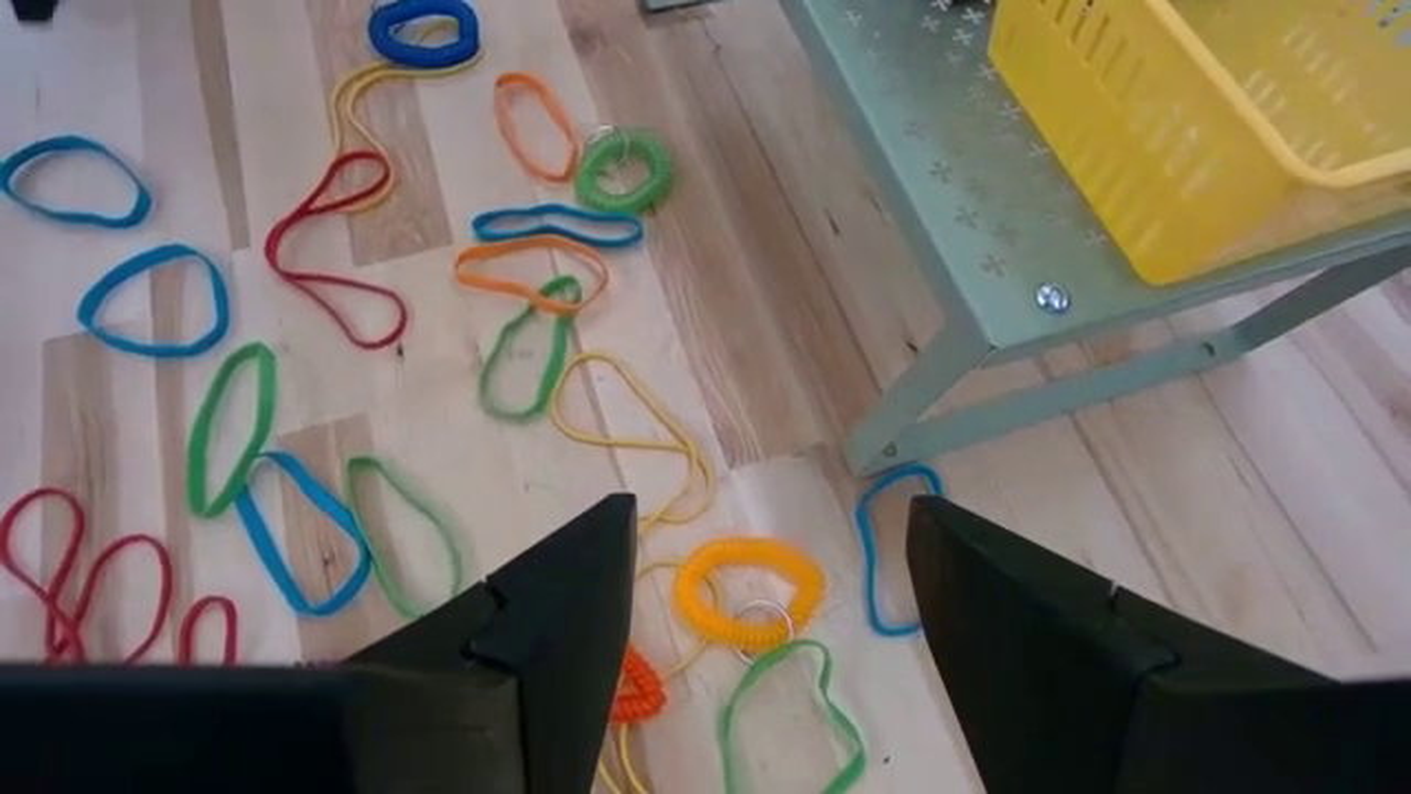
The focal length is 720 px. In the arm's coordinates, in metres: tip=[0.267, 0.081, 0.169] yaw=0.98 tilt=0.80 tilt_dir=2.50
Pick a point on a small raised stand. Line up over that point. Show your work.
Small raised stand: at (993, 263)
Going straight down, the gripper lands at: (714, 652)
Gap right in the image ≈ 0.067 m
Gap up in the image ≈ 0.085 m
Image right, in the arm's axes = (cos(yaw), sin(yaw)) = (cos(0.98), sin(0.98)) = (0.557, 0.830)
Image up, in the arm's axes = (-sin(yaw), cos(yaw)) = (-0.830, 0.557)
Move = gap right × image right + gap up × image up = 0.067 × (0.557, 0.830) + 0.085 × (-0.830, 0.557) = (-0.033, 0.103) m
New position = tip + move = (0.267, 0.081) + (-0.033, 0.103) = (0.234, 0.184) m
Length of the move = √((-0.033)² + 0.103²) = 0.108 m
Lined up to begin with (within 0.02 m)? 0.108 ≥ 0.02, so no
